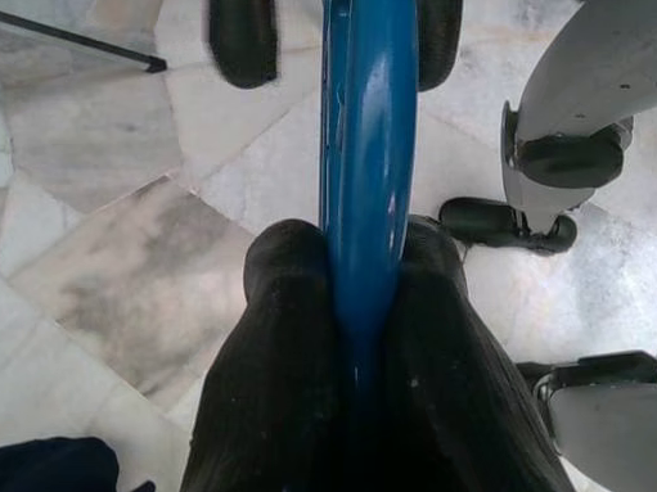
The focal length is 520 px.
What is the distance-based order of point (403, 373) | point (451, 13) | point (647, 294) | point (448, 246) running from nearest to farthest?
point (403, 373) < point (448, 246) < point (451, 13) < point (647, 294)

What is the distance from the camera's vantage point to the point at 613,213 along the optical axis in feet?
2.364

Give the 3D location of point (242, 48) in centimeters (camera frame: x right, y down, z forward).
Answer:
(-1.8, -4.2, 10.7)

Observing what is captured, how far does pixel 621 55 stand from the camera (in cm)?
30.1

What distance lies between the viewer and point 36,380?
78.7 cm

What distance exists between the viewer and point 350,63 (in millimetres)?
68

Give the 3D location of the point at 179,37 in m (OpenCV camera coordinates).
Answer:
(-0.256, -0.358, 0.868)

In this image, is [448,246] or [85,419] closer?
[448,246]

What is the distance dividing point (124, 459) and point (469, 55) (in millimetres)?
803

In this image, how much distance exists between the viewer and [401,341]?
0.065m

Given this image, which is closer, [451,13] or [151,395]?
[451,13]

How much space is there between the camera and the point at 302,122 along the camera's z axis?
81.9 cm

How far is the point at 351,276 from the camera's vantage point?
0.230ft

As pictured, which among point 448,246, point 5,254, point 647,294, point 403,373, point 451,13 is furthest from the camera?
point 5,254

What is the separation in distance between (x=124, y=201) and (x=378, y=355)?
827 mm

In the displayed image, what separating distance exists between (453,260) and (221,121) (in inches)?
31.45

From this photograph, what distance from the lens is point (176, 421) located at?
753mm

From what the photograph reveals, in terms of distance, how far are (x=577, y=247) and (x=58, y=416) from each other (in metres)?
0.794

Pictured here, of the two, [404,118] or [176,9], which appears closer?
[404,118]

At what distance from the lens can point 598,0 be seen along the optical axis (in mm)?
311

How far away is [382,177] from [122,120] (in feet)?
2.892

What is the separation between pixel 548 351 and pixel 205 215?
1.730 ft

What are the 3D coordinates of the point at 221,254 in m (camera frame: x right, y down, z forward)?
(-0.163, 0.014, 0.789)
